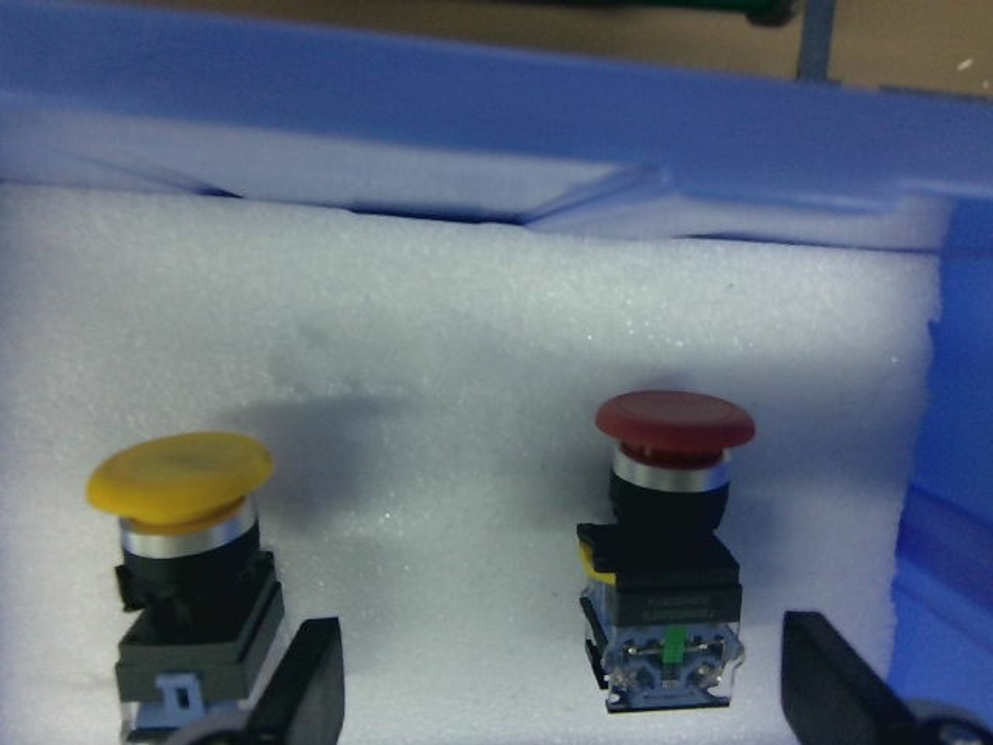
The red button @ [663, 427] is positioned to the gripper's right.
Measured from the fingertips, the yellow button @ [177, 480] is 9 cm away.
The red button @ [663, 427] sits 18 cm from the camera.
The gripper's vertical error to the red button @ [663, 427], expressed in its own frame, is 4 cm up.
